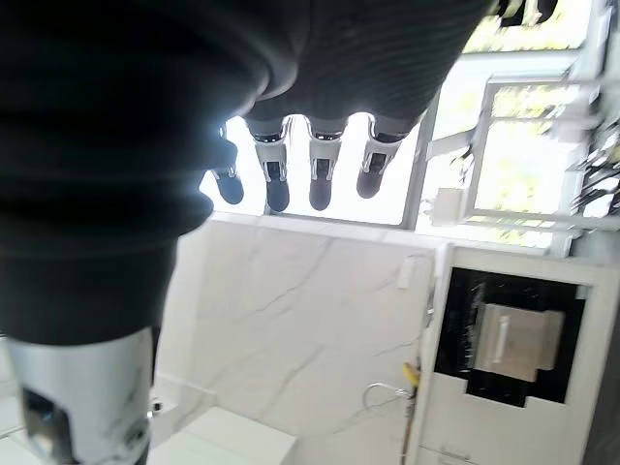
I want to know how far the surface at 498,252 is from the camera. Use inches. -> About 58.0 in.
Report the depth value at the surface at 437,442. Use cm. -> 153.9 cm.
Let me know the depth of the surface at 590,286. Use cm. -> It's roughly 136.1 cm from the lens.
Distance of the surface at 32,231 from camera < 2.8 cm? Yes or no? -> No.
